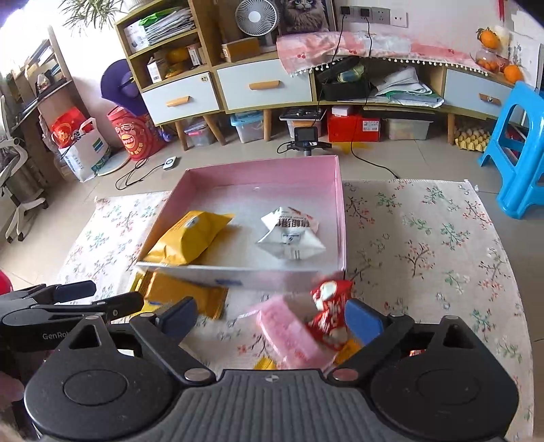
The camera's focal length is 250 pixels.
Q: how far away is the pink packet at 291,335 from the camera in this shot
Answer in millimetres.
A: approx. 219 mm
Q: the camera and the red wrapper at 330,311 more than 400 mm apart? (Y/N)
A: N
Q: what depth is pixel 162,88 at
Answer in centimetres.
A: approx. 88.9 cm
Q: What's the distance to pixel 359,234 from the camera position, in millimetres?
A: approx. 311 mm
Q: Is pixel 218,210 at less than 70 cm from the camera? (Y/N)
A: Y
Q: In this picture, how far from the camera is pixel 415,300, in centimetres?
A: approx. 24.2 cm
